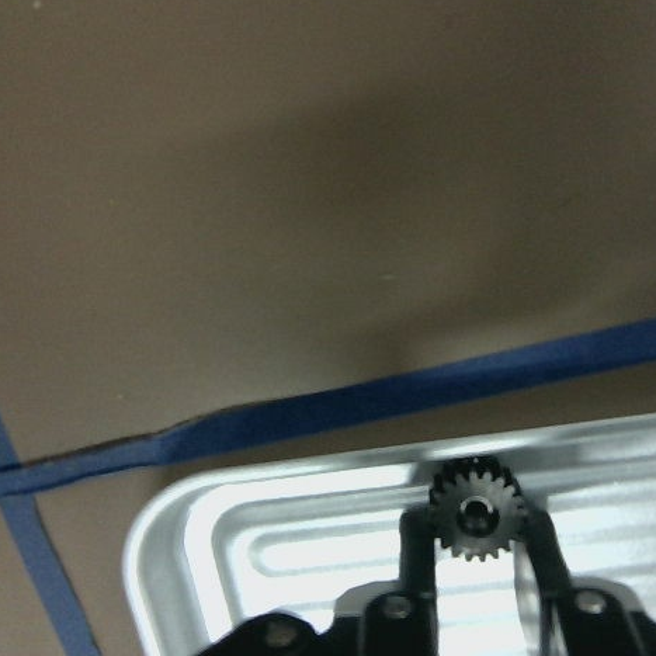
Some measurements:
**Is the bearing gear's width under 4 cm?**
yes

